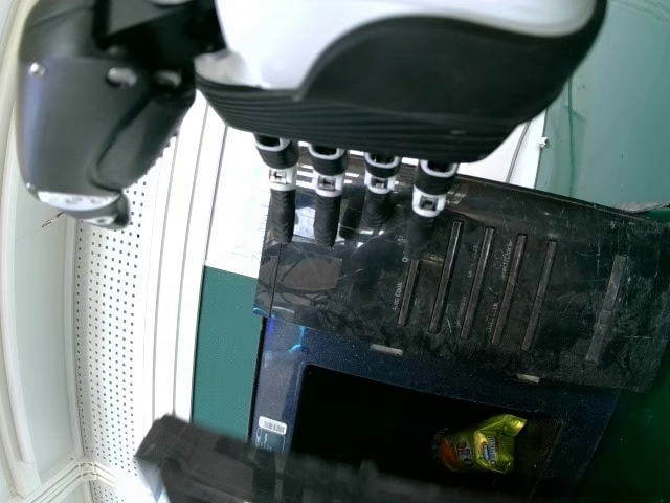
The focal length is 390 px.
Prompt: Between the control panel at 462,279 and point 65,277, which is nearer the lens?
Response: the control panel at 462,279

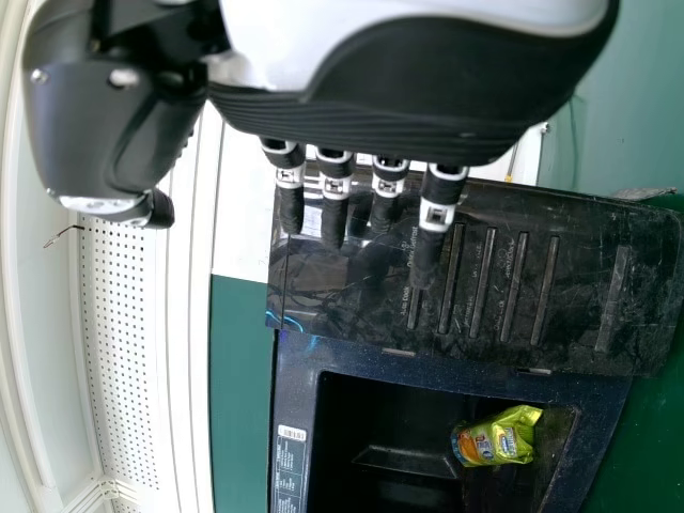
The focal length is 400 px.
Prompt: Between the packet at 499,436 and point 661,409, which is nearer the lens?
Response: point 661,409

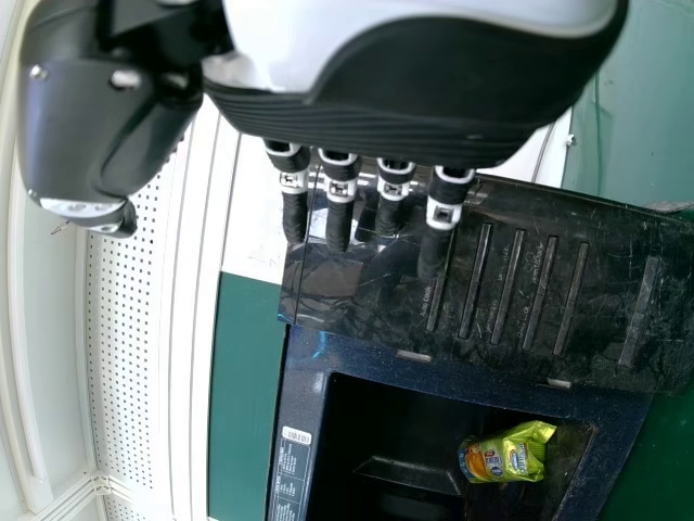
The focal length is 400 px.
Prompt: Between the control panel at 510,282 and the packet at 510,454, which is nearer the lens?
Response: the control panel

